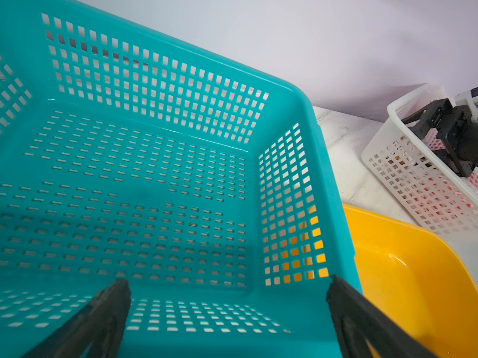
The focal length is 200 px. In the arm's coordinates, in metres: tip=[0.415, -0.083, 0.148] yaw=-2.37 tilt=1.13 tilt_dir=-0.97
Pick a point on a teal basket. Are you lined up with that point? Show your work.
Teal basket: at (140, 163)
Going straight down, the gripper lands at: (198, 308)
Offset right in the picture ~ -0.081 m
Offset up in the picture ~ 0.147 m
Picture right, in the arm's axes = (cos(yaw), sin(yaw)) = (cos(-2.37), sin(-2.37)) = (-0.717, -0.697)
Picture up, in the arm's axes = (-sin(yaw), cos(yaw)) = (0.697, -0.717)
Move = offset right * picture right + offset up * picture up = -0.081 * (-0.717, -0.697) + 0.147 * (0.697, -0.717) = (0.161, -0.049) m
Goal = tip + move = (0.415, -0.083) + (0.161, -0.049) = (0.576, -0.132) m
Distance to move = sqrt(0.161**2 + (-0.049)**2) = 0.168 m
Lined up (within 0.02 m)? 0.168 >= 0.02, so no
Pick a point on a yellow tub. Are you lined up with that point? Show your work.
Yellow tub: at (419, 285)
Going straight down, the gripper lands at: (198, 308)
Offset right in the picture ~ 0.325 m
Offset up in the picture ~ 0.036 m
Picture right, in the arm's axes = (cos(yaw), sin(yaw)) = (cos(-2.37), sin(-2.37)) = (-0.717, -0.697)
Picture up, in the arm's axes = (-sin(yaw), cos(yaw)) = (0.697, -0.717)
Move = offset right * picture right + offset up * picture up = 0.325 * (-0.717, -0.697) + 0.036 * (0.697, -0.717) = (-0.208, -0.252) m
Goal = tip + move = (0.415, -0.083) + (-0.208, -0.252) = (0.207, -0.335) m
Distance to move = sqrt((-0.208)**2 + (-0.252)**2) = 0.327 m
Lined up (within 0.02 m)? 0.327 >= 0.02, so no
